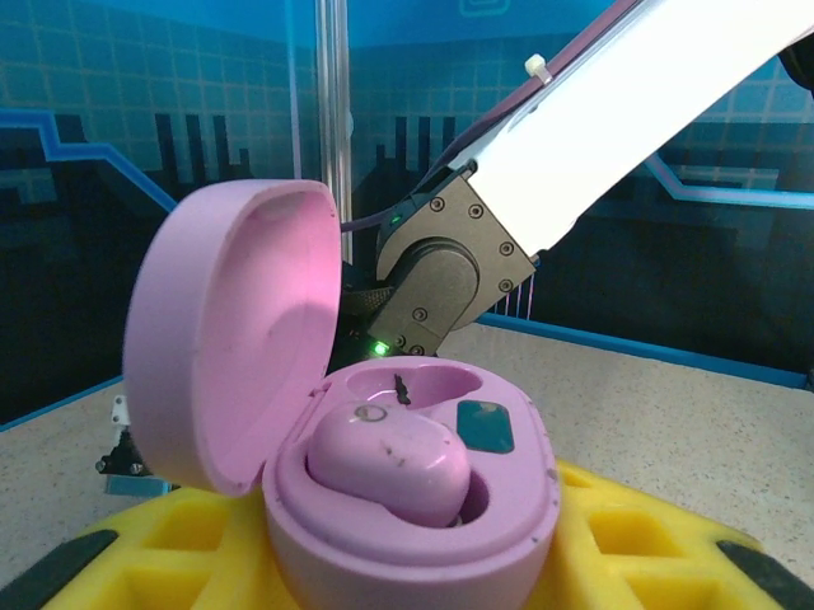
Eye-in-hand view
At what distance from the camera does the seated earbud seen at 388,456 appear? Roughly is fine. 6 centimeters.
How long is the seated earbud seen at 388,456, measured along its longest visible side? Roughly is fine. 2 centimeters.
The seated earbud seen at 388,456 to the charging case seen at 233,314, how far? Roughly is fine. 3 centimeters.
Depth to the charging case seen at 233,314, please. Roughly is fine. 7 centimeters.
